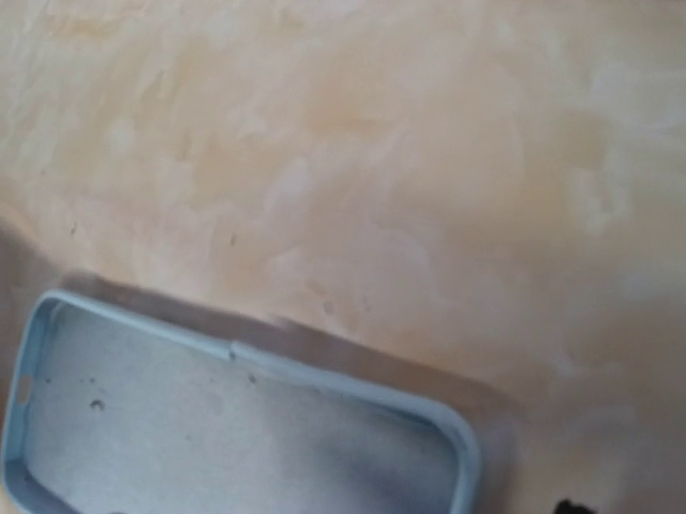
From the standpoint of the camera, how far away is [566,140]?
0.390 feet

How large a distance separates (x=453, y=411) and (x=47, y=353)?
14.4cm

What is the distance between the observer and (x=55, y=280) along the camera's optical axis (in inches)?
7.33

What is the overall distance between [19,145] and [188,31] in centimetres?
9.7

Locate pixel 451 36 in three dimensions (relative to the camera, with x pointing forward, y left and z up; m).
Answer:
(0.136, -0.030, 0.058)

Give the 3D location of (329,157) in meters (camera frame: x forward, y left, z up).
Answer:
(0.145, 0.002, 0.027)

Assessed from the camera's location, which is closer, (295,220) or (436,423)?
(436,423)

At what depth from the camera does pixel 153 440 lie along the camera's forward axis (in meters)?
0.153

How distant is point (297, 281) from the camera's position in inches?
5.59

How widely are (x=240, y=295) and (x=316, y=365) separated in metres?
0.030

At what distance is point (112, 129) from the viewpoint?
0.615 ft

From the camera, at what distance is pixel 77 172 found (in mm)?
192

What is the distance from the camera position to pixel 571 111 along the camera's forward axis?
119 mm

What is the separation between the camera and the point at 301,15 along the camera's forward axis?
0.523 feet

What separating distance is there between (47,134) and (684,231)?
0.223m

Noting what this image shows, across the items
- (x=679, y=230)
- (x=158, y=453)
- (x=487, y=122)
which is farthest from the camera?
(x=158, y=453)

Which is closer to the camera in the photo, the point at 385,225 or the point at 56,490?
the point at 385,225

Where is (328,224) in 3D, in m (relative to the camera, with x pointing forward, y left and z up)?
(0.141, 0.002, 0.009)

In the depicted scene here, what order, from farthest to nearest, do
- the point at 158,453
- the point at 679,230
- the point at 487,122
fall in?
the point at 158,453, the point at 487,122, the point at 679,230

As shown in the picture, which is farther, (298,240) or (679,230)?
(298,240)

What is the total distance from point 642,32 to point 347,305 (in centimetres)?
9.8

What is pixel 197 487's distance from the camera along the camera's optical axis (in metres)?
0.143
